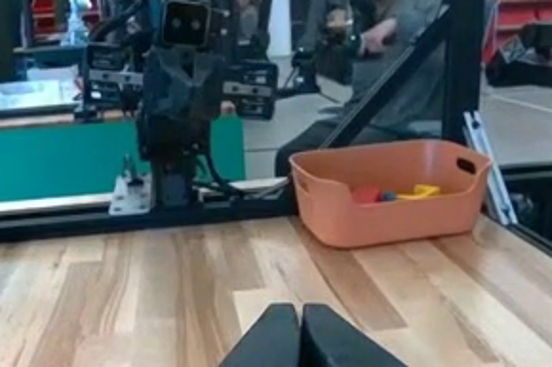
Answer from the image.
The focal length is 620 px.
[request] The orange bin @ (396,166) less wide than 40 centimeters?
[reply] yes
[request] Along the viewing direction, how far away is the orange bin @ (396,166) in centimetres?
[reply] 75.9 centimeters
